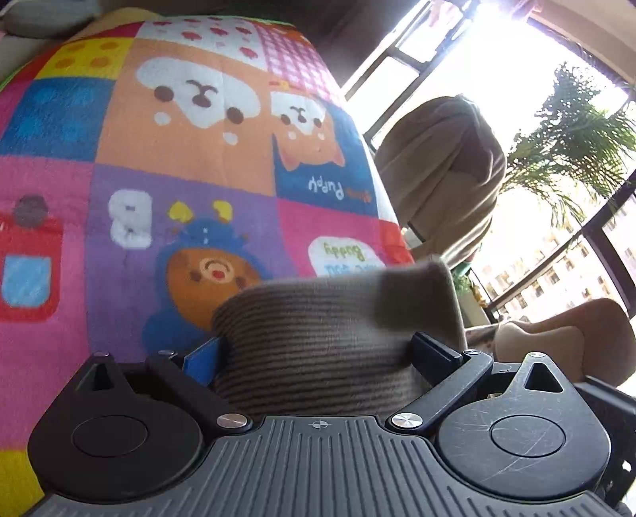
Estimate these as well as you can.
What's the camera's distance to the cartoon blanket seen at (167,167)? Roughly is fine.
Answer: Roughly 0.22 m from the viewpoint.
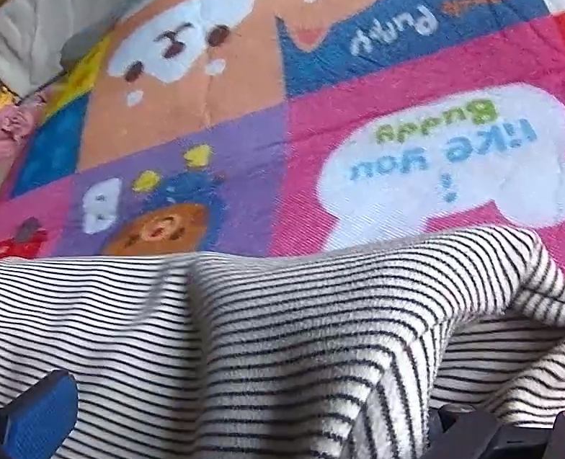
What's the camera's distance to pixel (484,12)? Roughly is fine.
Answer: Roughly 0.32 m from the viewpoint.
